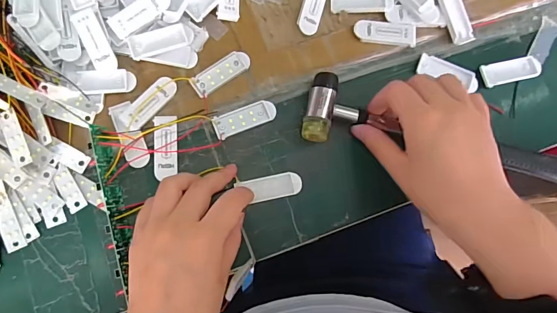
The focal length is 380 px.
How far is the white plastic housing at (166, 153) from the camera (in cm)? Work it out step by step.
Opposite edges: (160, 116), (160, 181)
Real span ≈ 5.8 cm
Apparent span = 181 − 116 = 65 px
Depth = focal length × real span ÷ apparent span = 380 × 5.8 ÷ 65 = 33.9 cm
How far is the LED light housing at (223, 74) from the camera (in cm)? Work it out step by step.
Opposite edges: (195, 90), (248, 55)
Real span ≈ 5.8 cm
Apparent span = √((248 − 195)² + (90 − 55)²) = 64 px
Depth = focal length × real span ÷ apparent span = 380 × 5.8 ÷ 64 = 34.4 cm
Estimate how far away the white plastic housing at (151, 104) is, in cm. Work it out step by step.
Opposite edges: (122, 131), (174, 81)
Real span ≈ 6.4 cm
Apparent span = √((174 − 122)² + (131 − 81)²) = 72 px
Depth = focal length × real span ÷ apparent span = 380 × 6.4 ÷ 72 = 33.8 cm
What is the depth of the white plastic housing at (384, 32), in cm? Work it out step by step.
Opposite edges: (353, 30), (416, 37)
Real span ≈ 6.0 cm
Apparent span = √((416 − 353)² + (37 − 30)²) = 63 px
Depth = focal length × real span ÷ apparent span = 380 × 6.0 ÷ 63 = 36.2 cm
